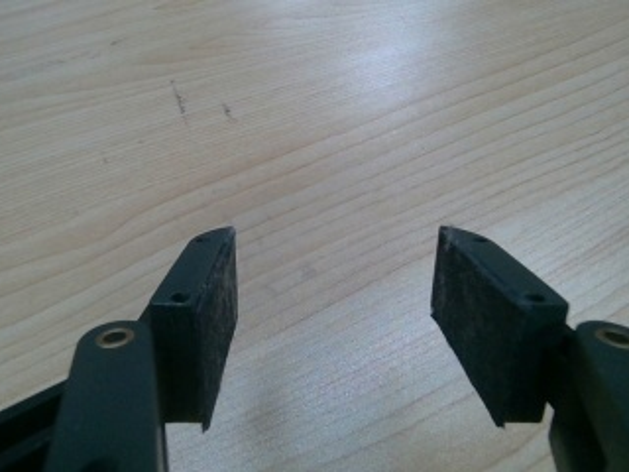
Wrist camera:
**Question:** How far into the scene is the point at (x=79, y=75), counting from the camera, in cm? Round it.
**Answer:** Relative to the camera, the point at (x=79, y=75) sits at a depth of 23 cm.

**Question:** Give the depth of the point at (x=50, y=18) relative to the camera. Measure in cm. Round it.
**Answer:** The distance between the lens and the point at (x=50, y=18) is 27 cm.

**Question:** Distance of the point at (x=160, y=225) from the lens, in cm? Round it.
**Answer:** In this image, the depth of the point at (x=160, y=225) is roughly 18 cm.

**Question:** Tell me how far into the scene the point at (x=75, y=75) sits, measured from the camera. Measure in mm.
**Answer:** The camera sees the point at (x=75, y=75) at a depth of 233 mm.

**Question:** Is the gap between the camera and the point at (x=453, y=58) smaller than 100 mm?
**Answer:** Nope.

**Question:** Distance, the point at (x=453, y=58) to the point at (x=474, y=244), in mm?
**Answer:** The distance separating the point at (x=453, y=58) and the point at (x=474, y=244) is roughly 176 mm.

